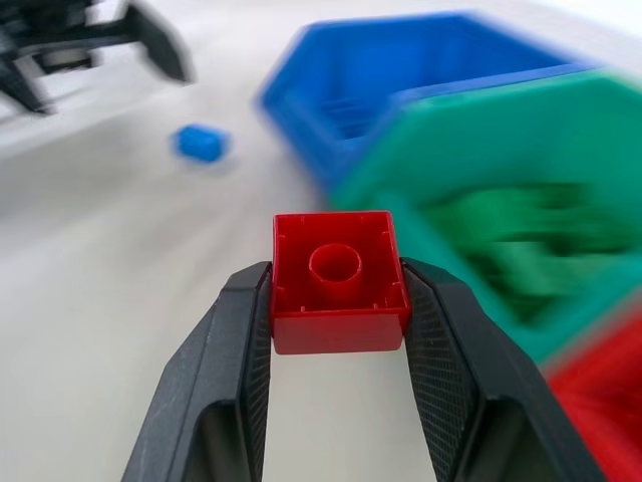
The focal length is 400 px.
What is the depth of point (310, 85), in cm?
28.3
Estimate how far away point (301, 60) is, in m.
0.268
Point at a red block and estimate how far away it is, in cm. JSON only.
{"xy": [340, 282], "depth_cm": 8.7}
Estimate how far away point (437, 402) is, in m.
0.070
